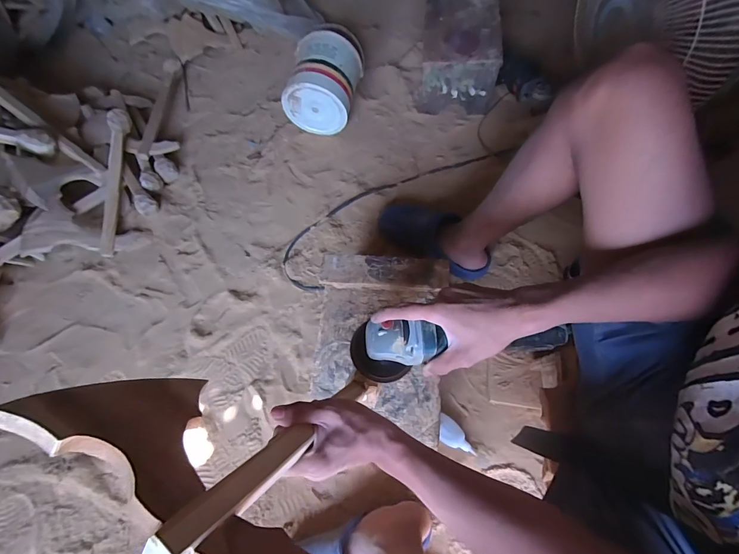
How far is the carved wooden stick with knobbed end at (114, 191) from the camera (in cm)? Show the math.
Opposite edges: (120, 108), (111, 256)
Actual span ≈ 38.1 cm
Span in pixels = √((120 - 111)² + (256 - 108)²) = 148 px
Focal length ≈ 360 px
Depth = focal length · actual span / span in pixels = 360 · 38.1 / 148 = 92.7 cm
